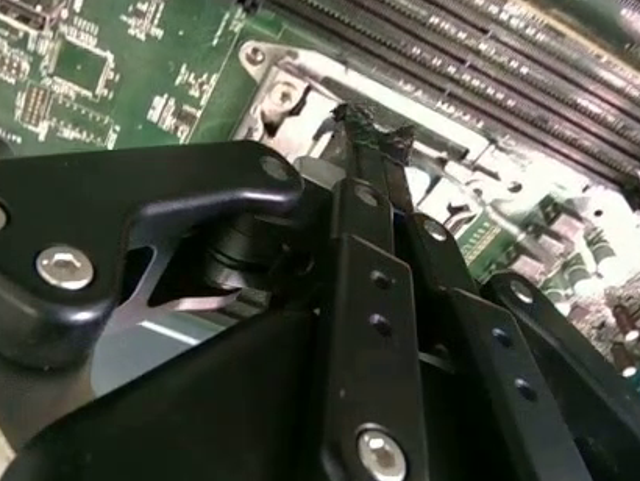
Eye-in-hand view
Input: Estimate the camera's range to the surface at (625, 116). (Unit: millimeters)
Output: 180 millimeters.
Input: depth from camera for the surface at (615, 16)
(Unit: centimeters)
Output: 16.5 centimeters.
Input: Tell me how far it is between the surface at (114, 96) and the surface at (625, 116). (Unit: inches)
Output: 6.1 inches.
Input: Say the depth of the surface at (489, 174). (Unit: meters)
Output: 0.198 meters.
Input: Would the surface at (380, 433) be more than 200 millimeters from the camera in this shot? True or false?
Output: False.
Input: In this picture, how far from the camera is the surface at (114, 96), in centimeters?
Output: 18.9 centimeters.
